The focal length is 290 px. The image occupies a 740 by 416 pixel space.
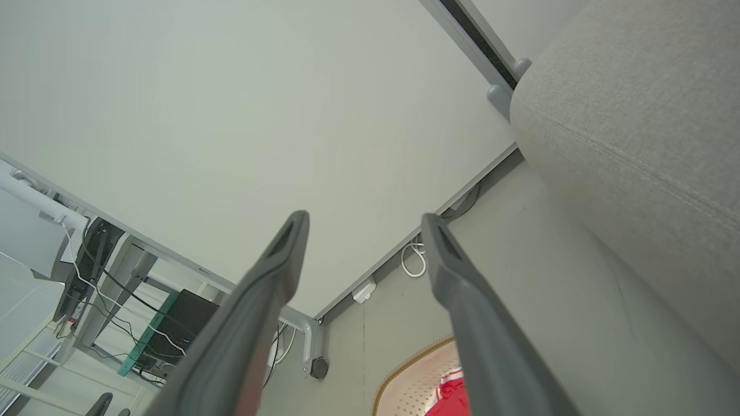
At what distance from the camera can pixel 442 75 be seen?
65.2 cm

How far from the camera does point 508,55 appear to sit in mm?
638

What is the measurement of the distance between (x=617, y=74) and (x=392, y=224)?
2.146ft

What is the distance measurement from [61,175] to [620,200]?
115.8cm

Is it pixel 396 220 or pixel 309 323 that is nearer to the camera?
pixel 396 220

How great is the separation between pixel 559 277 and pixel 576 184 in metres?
0.325

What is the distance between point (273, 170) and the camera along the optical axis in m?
0.752

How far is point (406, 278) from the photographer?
35.39 inches

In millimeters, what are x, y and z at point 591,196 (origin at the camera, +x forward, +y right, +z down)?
(280, 227, -12)

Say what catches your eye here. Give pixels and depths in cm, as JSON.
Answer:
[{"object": "basket", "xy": [413, 378], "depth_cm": 51.8}]

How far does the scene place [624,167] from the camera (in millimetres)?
222

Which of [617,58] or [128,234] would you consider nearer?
[617,58]

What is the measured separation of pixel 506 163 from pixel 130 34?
98.8 cm

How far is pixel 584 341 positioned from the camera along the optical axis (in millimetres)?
448

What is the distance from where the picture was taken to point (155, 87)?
2.081 feet

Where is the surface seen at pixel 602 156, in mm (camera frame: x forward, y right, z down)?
(246, 210, -45)

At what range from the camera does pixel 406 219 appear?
850 millimetres

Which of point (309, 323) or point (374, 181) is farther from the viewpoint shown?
point (309, 323)
